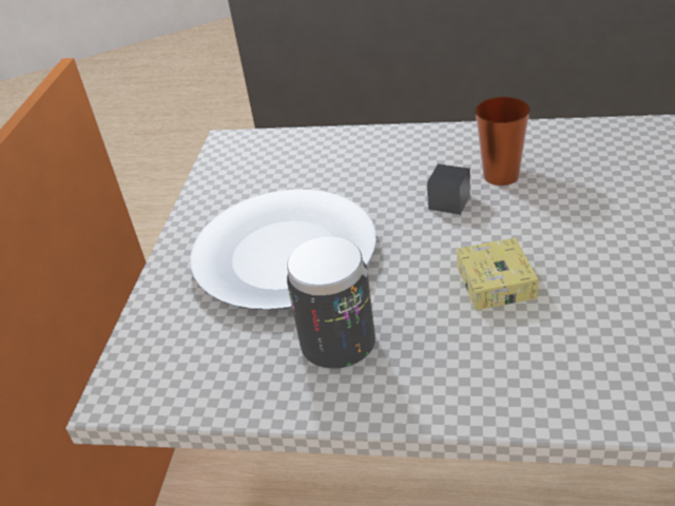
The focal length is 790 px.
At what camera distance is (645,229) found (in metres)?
0.963

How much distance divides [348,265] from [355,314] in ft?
0.175

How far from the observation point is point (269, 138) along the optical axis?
123.6 centimetres

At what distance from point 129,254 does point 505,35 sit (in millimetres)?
776

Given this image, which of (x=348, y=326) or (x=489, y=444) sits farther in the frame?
(x=348, y=326)

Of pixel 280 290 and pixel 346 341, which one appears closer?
pixel 346 341

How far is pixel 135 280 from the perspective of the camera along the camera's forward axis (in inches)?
57.34

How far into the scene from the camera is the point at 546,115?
4.819ft

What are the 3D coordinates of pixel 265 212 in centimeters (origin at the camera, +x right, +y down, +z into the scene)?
(-9.8, -5.5, 106.5)

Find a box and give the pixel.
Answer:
(497,273)

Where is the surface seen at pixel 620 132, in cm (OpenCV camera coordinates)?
(40.7, -17.4, 113.4)

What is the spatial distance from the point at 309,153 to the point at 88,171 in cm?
37.5

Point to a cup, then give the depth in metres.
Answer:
[502, 138], 1.011 metres

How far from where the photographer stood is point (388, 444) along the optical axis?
77.4 centimetres

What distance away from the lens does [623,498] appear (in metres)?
1.436

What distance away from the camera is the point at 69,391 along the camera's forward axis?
47.97 inches

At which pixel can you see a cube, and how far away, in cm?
(448, 189), 101.0 cm

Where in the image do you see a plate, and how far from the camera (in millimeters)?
(266, 239), 1030 millimeters

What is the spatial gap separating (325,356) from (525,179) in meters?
0.418

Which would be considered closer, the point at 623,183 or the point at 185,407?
the point at 185,407

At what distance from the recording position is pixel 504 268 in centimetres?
89.5
